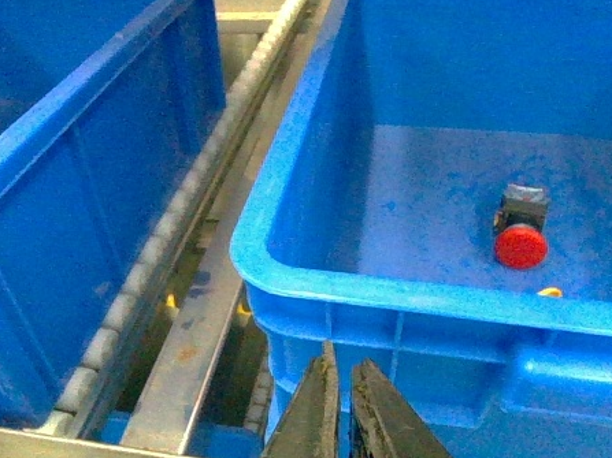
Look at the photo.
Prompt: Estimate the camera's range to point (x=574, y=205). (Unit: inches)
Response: 20.0 inches.

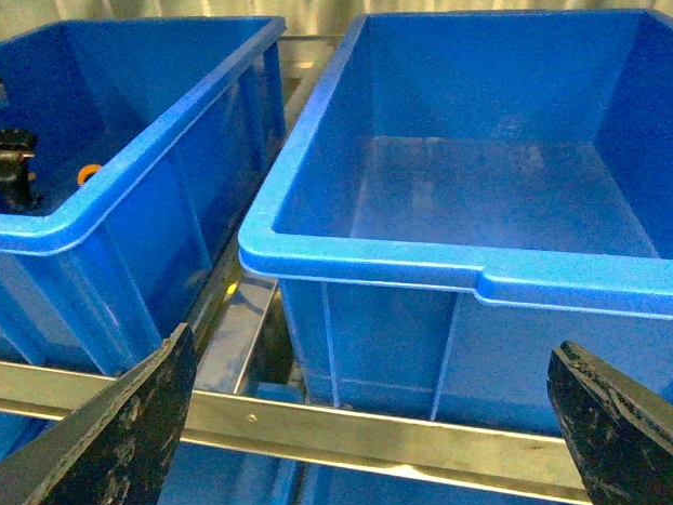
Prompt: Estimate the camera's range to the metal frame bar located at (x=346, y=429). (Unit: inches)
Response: 12.1 inches.

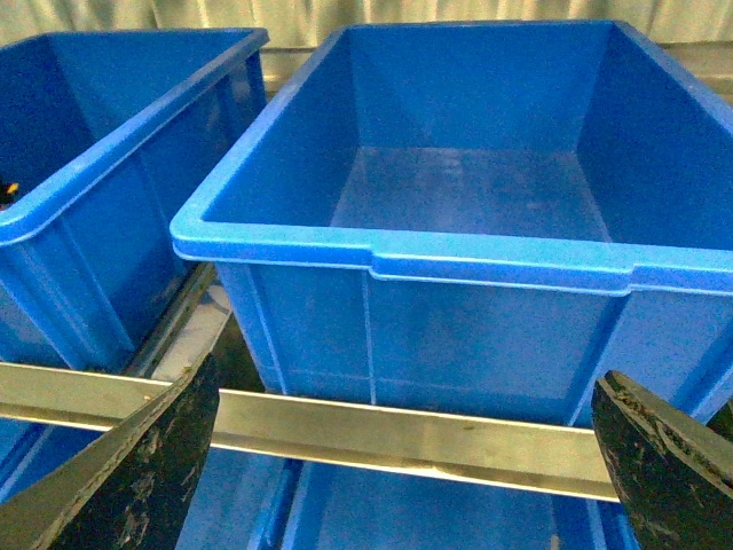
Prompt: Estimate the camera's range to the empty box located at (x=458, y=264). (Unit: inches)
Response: 8.3 inches.

